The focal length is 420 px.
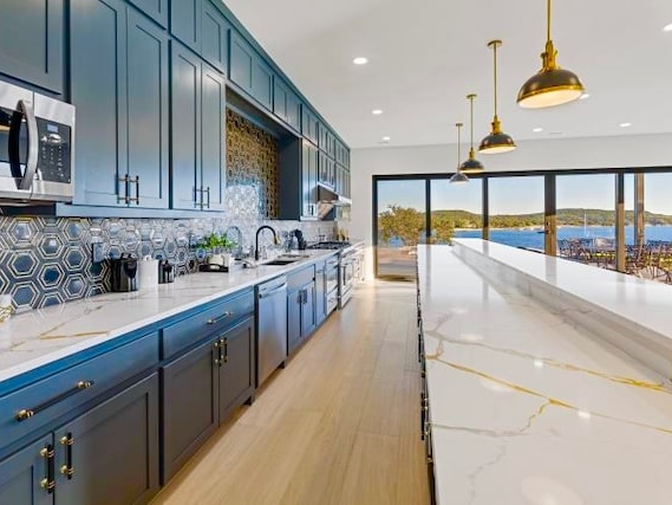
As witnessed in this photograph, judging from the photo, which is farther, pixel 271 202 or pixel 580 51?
pixel 271 202

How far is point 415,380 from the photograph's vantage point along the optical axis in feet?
11.1

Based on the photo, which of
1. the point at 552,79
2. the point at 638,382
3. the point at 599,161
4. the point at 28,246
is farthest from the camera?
the point at 599,161

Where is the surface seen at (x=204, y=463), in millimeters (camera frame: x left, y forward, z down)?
(703, 2240, 1124)

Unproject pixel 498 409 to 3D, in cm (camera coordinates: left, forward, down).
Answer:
(-34, 90, 33)

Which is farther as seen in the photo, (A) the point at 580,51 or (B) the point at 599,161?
(B) the point at 599,161

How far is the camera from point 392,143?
320 inches

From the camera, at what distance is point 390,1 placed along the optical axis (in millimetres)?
2946

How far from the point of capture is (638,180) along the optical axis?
7.74m

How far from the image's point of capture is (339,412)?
2860mm

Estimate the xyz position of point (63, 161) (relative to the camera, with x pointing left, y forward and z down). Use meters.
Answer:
(1.04, 1.58, -0.35)

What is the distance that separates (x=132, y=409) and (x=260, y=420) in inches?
48.0

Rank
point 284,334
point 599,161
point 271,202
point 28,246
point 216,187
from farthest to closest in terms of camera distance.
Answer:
point 599,161 > point 271,202 > point 284,334 > point 216,187 > point 28,246

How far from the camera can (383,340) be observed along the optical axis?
4.55 metres

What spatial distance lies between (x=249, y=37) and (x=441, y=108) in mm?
3102

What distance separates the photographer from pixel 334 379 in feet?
11.3

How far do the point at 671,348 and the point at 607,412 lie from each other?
0.35 m

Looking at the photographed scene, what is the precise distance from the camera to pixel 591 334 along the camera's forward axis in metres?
1.51

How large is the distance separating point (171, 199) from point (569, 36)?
11.2 feet

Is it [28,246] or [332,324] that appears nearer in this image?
[28,246]

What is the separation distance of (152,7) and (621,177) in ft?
27.1

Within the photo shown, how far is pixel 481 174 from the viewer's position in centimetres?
812

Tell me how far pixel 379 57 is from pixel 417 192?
4.80 m
